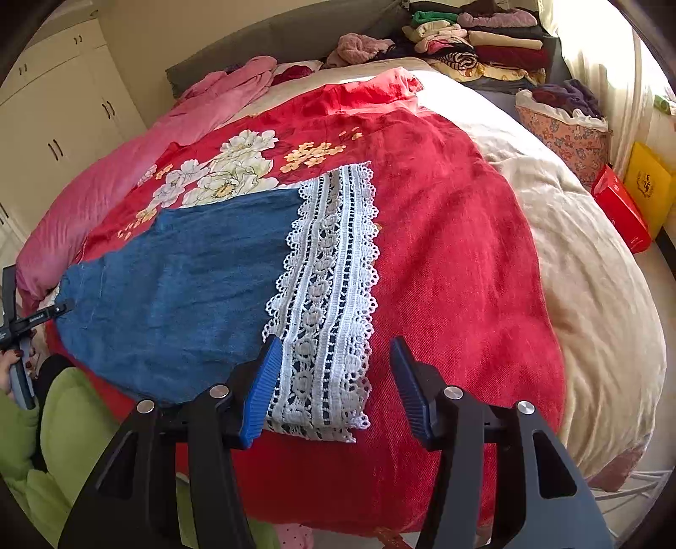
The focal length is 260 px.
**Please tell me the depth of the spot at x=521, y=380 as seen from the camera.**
10.5 cm.

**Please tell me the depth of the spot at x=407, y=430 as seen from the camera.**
10.7 cm.

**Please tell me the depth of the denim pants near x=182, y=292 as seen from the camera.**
21.0 cm.

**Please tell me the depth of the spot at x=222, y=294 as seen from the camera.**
19.1 cm.

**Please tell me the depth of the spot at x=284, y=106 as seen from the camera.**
45.0 cm.

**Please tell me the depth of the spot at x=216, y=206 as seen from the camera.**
27.1 cm.

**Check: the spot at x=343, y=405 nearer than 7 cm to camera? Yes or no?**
No.

